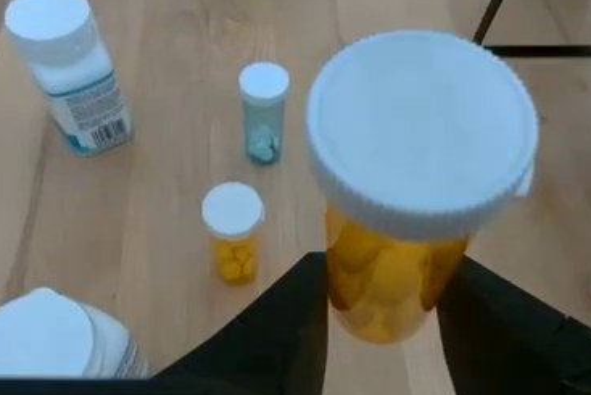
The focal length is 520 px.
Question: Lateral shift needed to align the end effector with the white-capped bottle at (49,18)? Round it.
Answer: Left by 15 centimeters

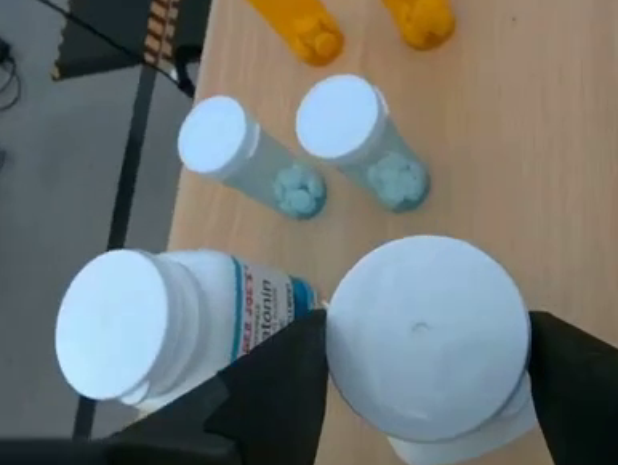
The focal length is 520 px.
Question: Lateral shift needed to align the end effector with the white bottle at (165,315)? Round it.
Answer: Left by 6 centimeters

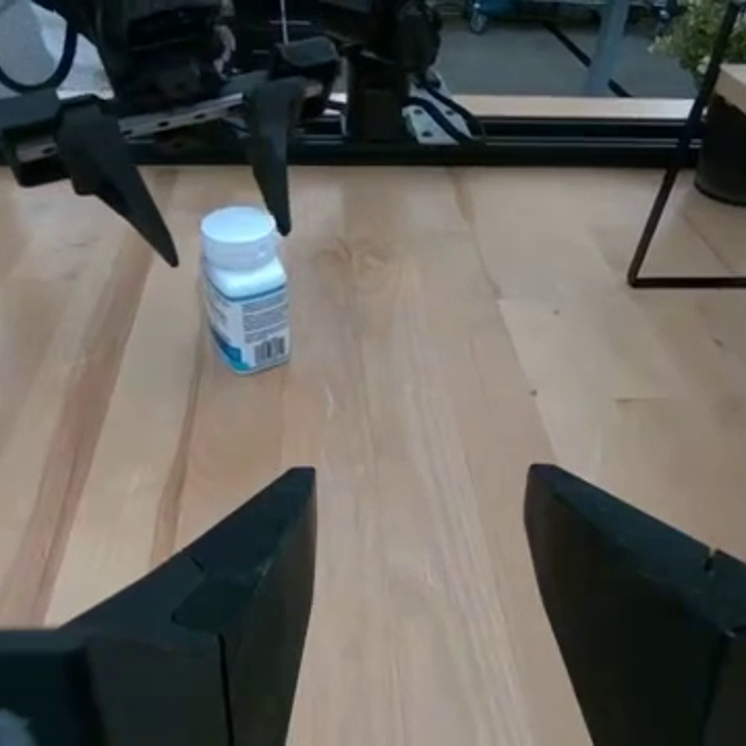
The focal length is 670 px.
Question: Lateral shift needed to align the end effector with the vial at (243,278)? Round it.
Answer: Left by 7 centimeters

